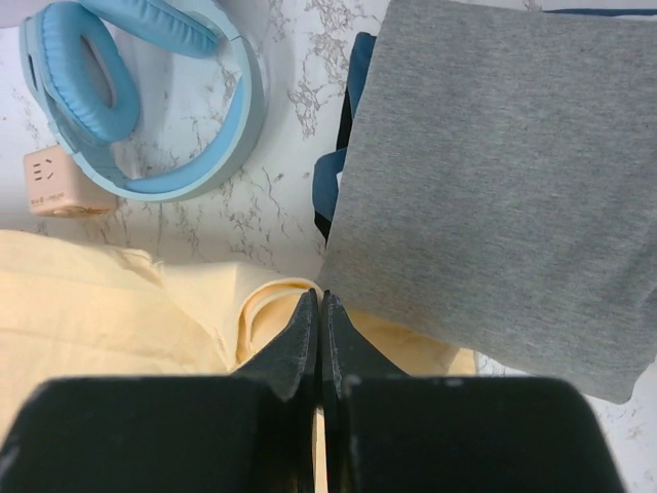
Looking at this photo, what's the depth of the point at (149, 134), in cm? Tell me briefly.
The point at (149, 134) appears at a camera distance of 40 centimeters.
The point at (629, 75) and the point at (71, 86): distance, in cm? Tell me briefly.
The point at (71, 86) lies at a distance from the point at (629, 75) of about 38 centimeters.
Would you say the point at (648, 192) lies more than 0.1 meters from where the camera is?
Yes.
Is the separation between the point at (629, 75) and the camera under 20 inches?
Yes.
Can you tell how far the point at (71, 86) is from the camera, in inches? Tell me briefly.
The distance from the camera to the point at (71, 86) is 13 inches.
